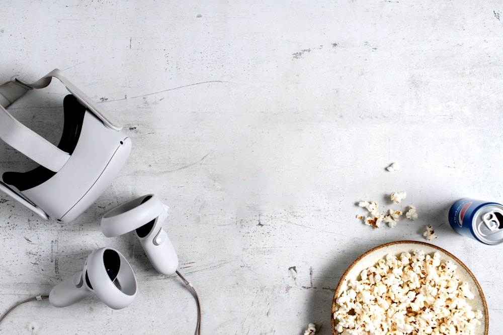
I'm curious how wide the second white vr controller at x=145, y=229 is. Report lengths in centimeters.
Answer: 10.3 cm
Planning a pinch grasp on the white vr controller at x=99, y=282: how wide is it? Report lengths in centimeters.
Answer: 8.2 cm
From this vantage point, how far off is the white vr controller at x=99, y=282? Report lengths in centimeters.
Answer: 63.2 cm
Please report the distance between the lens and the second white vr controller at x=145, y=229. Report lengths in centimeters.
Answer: 68.7 cm
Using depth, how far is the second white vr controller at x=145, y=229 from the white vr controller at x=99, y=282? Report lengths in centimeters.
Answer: 10.1 cm
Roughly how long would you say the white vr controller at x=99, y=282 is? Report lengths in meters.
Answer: 0.131 m
